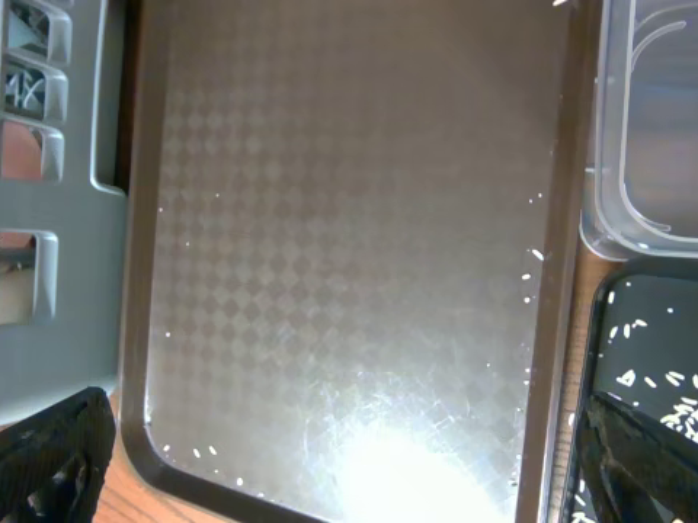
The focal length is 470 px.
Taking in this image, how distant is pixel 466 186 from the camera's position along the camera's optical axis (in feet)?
0.877

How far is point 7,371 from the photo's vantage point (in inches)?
11.72

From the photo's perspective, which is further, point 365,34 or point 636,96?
point 365,34

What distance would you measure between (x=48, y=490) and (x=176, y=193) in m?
0.292

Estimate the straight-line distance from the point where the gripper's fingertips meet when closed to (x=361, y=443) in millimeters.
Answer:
215

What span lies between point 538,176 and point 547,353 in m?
0.094

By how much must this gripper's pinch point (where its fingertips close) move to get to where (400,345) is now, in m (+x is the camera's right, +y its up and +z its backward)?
(0.033, -0.016, -0.189)

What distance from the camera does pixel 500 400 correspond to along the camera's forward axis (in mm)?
261

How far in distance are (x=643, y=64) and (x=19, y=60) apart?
35.7cm

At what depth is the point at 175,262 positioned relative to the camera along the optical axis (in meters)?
0.348

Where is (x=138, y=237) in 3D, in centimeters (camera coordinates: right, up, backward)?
(-16.0, 1.8, -35.5)

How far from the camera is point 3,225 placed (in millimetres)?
287

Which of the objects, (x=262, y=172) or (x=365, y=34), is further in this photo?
(x=262, y=172)

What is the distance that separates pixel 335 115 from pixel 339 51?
0.040m

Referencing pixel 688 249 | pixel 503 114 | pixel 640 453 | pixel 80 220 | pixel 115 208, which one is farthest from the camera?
pixel 115 208

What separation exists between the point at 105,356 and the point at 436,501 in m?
0.264

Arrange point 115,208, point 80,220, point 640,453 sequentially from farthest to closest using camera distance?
point 115,208 > point 80,220 > point 640,453

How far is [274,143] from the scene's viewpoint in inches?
12.40

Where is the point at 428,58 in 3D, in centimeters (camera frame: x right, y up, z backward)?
(4.6, 11.8, -27.4)

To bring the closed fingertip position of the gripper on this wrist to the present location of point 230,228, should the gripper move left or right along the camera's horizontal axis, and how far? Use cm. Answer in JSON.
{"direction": "left", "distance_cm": 8.1}

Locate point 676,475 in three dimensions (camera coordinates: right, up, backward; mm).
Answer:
(48, -31, -69)

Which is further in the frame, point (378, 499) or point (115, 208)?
point (115, 208)

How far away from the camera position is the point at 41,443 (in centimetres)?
7.2

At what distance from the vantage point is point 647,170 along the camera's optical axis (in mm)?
232

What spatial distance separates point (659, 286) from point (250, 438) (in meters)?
0.264

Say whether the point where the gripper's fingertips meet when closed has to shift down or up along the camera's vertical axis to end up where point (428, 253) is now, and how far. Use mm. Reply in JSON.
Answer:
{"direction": "up", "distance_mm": 39}

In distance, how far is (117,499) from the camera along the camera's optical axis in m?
0.381
